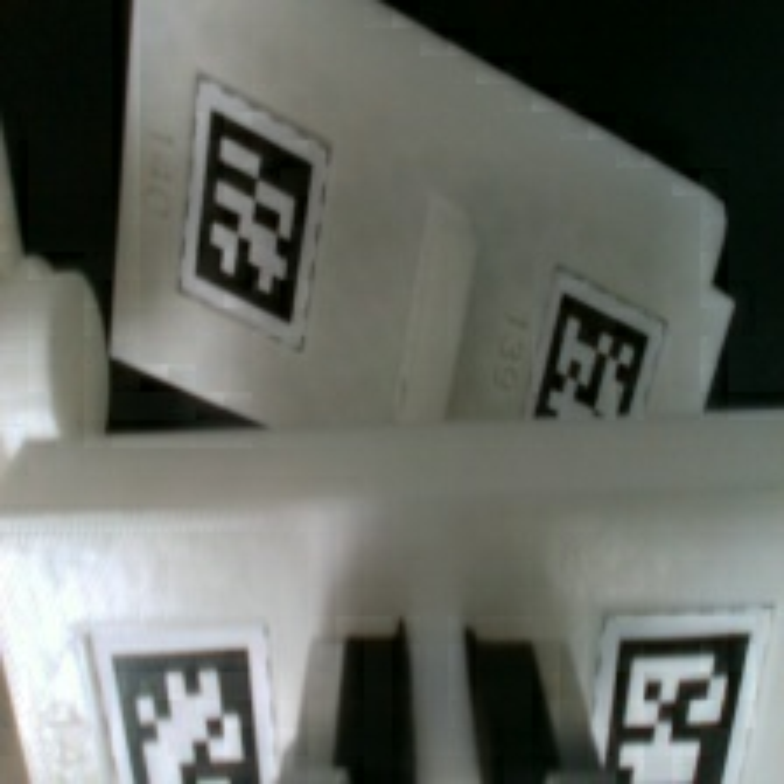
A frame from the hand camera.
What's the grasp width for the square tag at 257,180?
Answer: 2.6 cm
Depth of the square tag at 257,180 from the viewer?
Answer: 11.0 cm
